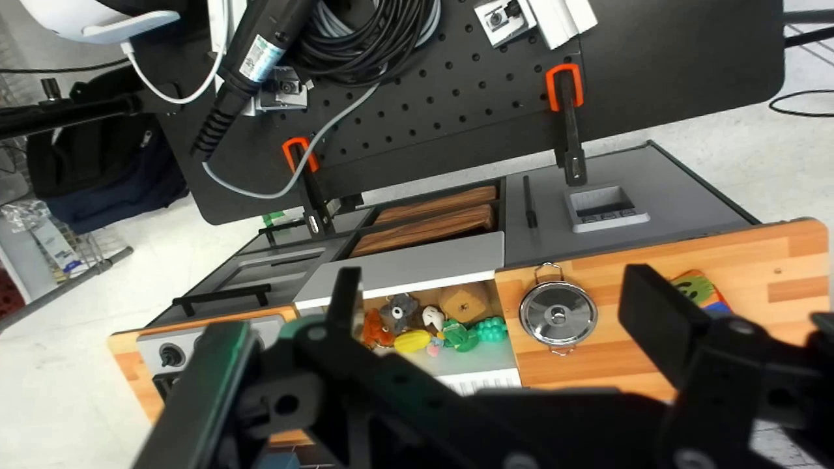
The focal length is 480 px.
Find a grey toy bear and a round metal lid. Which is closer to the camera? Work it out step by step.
Grey toy bear: pixel (404, 305), depth ≈ 80.9 cm
Round metal lid: pixel (557, 311), depth ≈ 66.2 cm
Comparison: 66.2 < 80.9
Closer: round metal lid
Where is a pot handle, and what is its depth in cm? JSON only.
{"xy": [548, 264], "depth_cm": 66.7}
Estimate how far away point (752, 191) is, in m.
1.133
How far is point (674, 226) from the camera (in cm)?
67.4
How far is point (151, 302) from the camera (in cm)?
190.7
